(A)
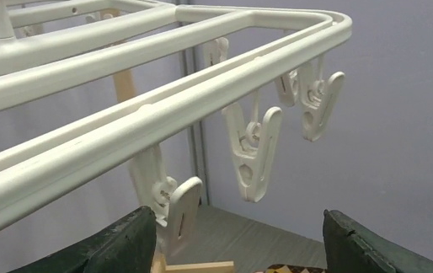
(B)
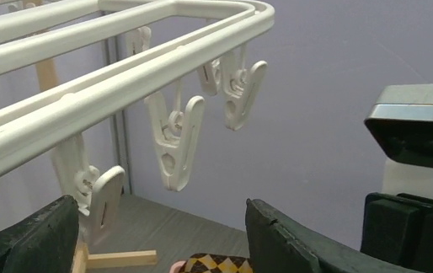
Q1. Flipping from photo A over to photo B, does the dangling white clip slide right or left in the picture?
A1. left

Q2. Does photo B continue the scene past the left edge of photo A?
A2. no

